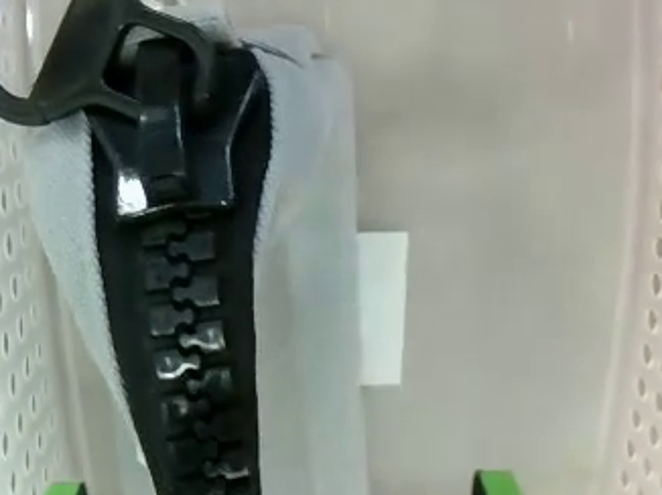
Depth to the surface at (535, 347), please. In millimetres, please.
235 mm

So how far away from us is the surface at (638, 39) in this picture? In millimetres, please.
213 mm

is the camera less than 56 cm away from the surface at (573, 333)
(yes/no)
Yes

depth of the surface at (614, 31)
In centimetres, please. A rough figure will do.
21 cm

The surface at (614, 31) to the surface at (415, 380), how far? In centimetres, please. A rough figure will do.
13 cm

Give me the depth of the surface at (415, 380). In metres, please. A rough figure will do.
0.23 m

